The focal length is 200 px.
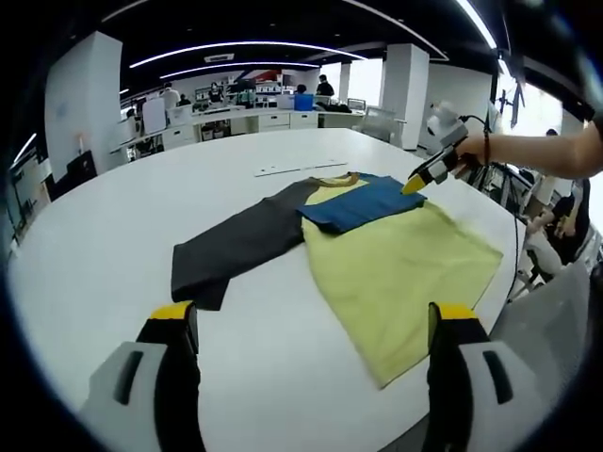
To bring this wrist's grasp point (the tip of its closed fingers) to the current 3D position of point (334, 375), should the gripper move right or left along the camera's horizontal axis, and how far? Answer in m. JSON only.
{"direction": "right", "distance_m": 0.026}

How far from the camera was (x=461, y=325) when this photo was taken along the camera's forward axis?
0.06 metres

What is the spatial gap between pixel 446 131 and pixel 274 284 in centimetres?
37.1

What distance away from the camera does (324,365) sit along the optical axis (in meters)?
0.15

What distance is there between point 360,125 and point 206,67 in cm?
550.2

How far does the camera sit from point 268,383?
13.4cm

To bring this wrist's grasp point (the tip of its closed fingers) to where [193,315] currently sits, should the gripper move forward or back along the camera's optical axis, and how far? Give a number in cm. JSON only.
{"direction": "back", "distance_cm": 3.7}

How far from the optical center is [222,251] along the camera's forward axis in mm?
266

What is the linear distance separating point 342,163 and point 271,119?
1934 mm

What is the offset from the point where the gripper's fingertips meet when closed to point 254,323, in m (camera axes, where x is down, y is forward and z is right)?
(0.059, 0.062, -0.057)

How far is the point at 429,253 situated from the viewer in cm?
28.3

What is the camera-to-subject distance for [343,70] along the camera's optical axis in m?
5.14

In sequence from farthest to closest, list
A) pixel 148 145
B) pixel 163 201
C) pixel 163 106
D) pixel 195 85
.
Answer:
pixel 195 85
pixel 148 145
pixel 163 106
pixel 163 201

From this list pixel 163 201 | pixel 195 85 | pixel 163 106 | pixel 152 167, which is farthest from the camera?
pixel 195 85

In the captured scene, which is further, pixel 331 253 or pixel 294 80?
pixel 294 80

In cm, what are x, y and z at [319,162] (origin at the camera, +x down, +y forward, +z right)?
(-18.2, 60.1, 2.9)

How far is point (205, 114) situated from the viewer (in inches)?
143.78

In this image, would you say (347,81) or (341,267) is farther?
(347,81)

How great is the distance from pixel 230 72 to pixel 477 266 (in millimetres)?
7379

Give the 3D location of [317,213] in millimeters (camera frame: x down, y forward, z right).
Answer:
(-13, 346, 11)

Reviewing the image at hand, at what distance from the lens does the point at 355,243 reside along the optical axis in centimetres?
29.7

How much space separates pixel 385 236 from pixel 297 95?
2676 millimetres

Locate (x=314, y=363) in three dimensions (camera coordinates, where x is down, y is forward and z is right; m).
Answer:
(0.137, 0.154, 0.004)

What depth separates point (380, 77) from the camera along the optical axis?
4.25 meters

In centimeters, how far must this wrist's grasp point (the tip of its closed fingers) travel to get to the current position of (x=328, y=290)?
11.2

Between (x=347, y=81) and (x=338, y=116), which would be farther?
(x=347, y=81)

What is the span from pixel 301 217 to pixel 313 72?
7.51m
